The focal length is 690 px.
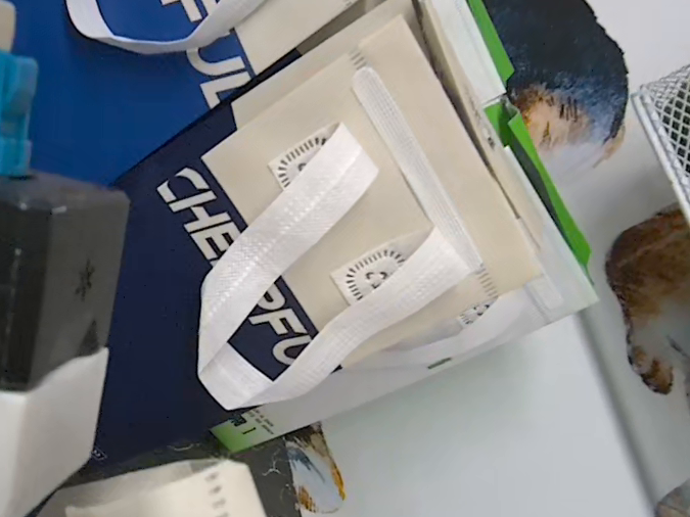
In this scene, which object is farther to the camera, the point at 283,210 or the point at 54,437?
the point at 283,210

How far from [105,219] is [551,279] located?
387mm

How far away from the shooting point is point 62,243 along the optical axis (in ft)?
0.268

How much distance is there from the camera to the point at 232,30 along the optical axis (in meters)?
0.380

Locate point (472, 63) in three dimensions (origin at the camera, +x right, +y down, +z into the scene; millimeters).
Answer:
(70, -111, 495)

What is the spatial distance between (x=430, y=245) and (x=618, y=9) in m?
0.404

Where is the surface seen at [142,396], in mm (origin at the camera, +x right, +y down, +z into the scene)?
(-104, 68, 347)

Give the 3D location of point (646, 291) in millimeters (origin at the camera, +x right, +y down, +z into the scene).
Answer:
(193, 26, 569)

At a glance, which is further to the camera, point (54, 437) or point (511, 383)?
point (511, 383)

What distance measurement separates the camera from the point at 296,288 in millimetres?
321

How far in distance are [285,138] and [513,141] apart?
0.568 ft

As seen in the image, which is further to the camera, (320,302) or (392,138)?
(320,302)

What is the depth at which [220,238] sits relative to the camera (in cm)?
31.3

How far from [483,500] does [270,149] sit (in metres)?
0.382

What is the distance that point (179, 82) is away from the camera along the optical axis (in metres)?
0.387

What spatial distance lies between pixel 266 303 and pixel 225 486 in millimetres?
237

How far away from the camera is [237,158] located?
11.77 inches

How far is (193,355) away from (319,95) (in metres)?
0.128

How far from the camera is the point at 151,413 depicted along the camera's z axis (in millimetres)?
351

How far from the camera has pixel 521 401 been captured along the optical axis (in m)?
0.590

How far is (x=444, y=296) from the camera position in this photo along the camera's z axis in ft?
1.061

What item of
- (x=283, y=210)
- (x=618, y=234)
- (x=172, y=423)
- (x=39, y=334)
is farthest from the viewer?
(x=618, y=234)

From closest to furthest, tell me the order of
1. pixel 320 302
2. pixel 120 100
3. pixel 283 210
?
pixel 283 210
pixel 320 302
pixel 120 100
